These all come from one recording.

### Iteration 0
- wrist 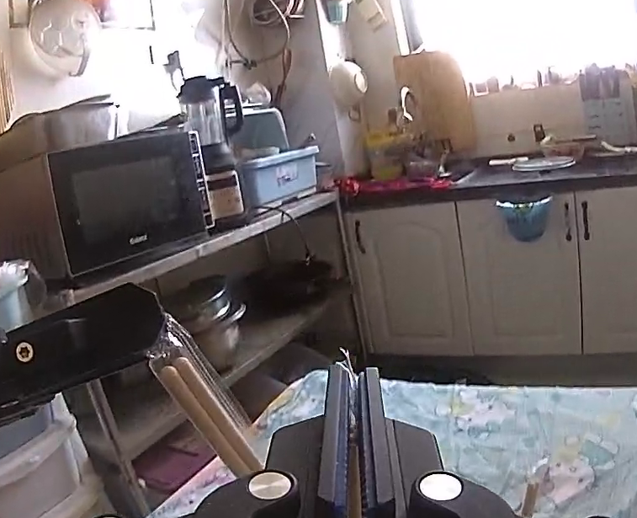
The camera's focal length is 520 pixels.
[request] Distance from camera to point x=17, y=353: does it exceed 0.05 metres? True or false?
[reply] True.
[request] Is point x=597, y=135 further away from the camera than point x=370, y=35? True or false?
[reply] False.

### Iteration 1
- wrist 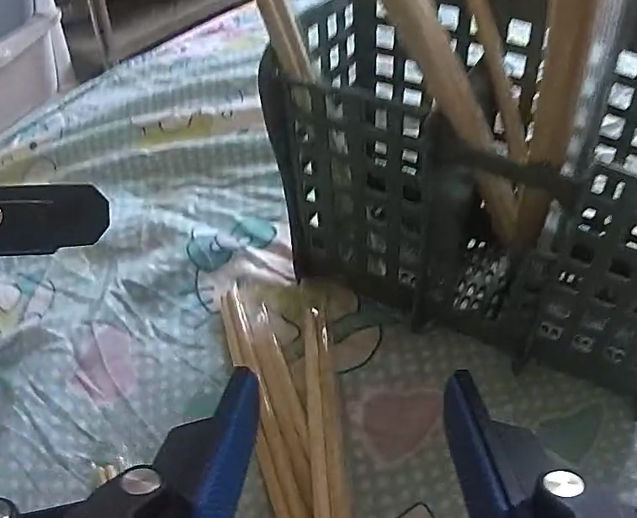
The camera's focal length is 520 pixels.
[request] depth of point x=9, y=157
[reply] 0.34 metres.
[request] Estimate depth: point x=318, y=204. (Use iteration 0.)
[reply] 1.78 metres.
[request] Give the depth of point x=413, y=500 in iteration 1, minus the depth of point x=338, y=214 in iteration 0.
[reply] -1.72 metres.
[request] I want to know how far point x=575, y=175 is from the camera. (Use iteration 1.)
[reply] 0.13 metres.
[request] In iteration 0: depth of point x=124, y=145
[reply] 1.07 metres.
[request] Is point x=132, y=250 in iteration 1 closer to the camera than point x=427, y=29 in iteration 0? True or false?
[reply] True.
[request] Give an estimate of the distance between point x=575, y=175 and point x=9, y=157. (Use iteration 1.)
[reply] 0.38 metres.
